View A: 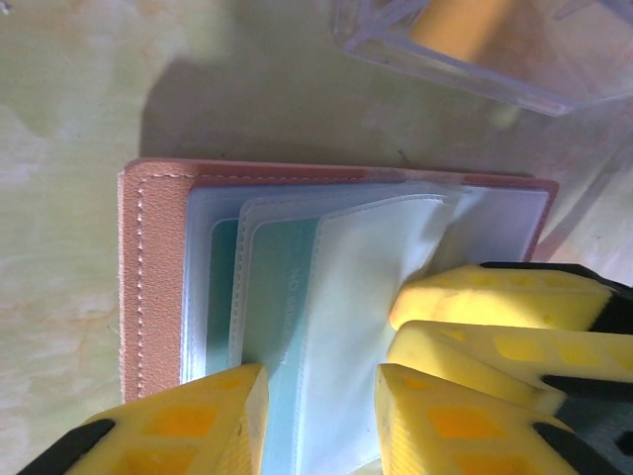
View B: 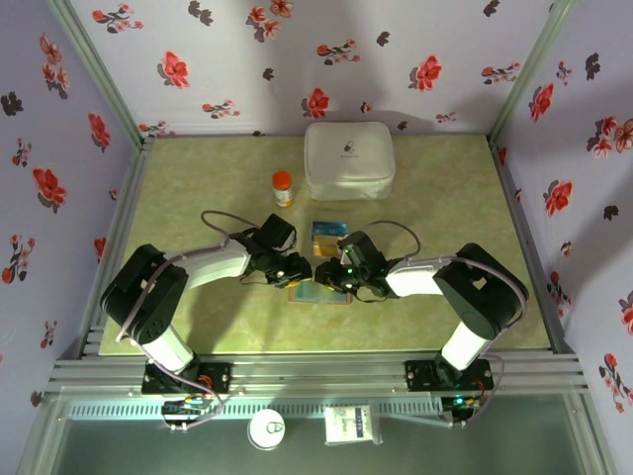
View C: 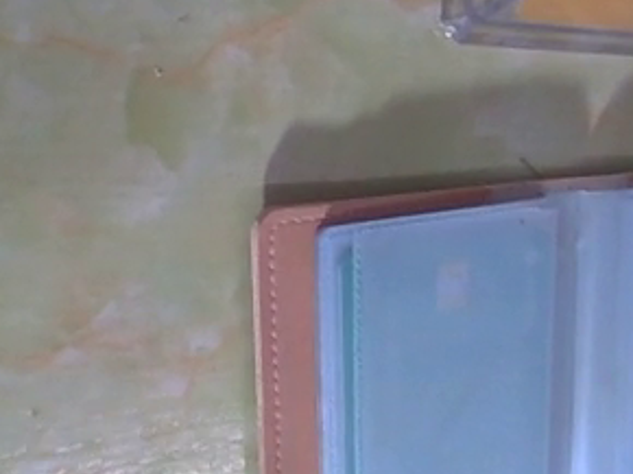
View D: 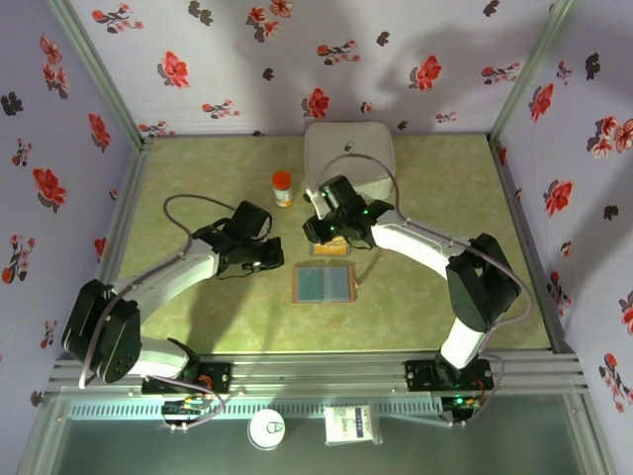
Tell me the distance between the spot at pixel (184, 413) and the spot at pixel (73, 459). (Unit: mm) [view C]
24 mm
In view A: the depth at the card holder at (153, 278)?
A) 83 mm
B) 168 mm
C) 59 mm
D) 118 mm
A
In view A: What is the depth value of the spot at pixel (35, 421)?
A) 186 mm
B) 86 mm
B
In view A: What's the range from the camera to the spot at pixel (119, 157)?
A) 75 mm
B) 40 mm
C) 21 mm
A
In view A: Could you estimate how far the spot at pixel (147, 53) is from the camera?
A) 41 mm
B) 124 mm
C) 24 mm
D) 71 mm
D
